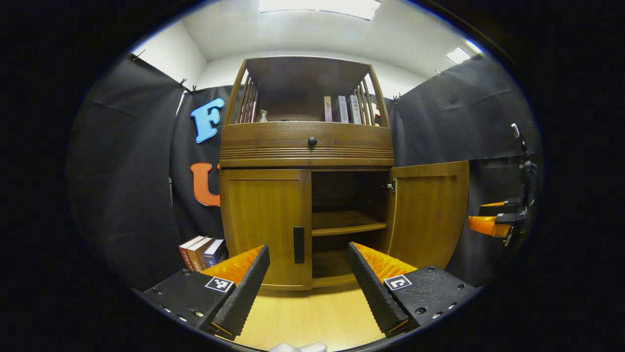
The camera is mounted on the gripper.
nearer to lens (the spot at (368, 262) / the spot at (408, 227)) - The spot at (368, 262).
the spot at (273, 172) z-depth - 408 millimetres.
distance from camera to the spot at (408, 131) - 1001 millimetres.
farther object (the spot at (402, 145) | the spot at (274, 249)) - The spot at (402, 145).
